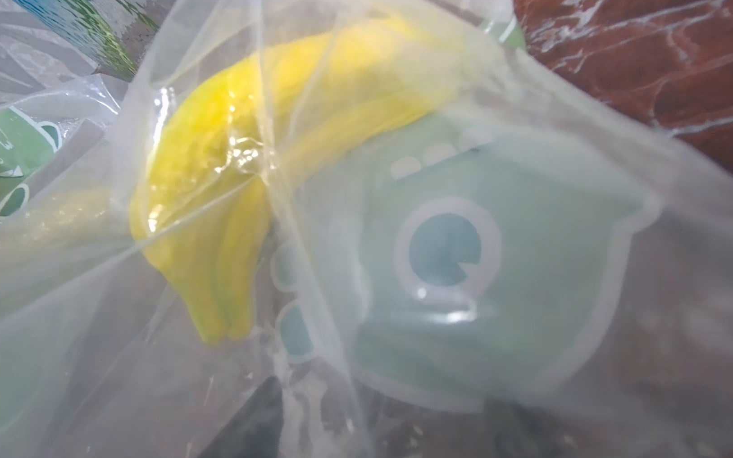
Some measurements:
the surface at x=37, y=15 or the surface at x=192, y=455 nearer camera: the surface at x=192, y=455
the surface at x=142, y=8 or the surface at x=515, y=445 nearer camera: the surface at x=515, y=445
d(the surface at x=515, y=445, the surface at x=656, y=102): 12.2 centimeters
camera-to-surface at x=621, y=84 distance: 11.5 centimeters
